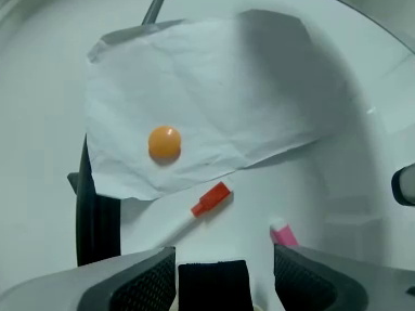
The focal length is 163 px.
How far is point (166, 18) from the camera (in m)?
0.186
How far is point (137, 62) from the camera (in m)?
0.153
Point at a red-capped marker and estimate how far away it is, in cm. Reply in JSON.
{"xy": [209, 199], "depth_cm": 13.0}
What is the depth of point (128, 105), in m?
0.143
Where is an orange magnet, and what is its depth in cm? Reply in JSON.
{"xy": [162, 144], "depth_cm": 13.8}
